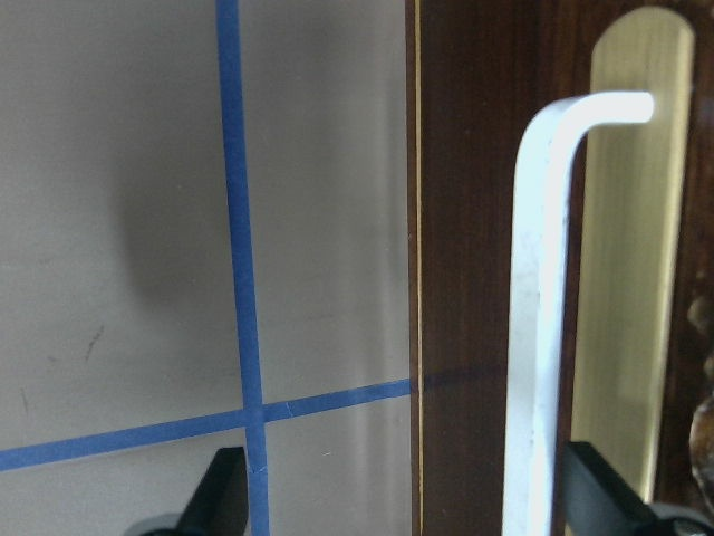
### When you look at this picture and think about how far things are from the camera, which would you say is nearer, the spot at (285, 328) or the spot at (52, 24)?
spot at (52, 24)

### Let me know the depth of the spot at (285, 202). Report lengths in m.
0.260

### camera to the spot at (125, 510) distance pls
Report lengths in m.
0.257

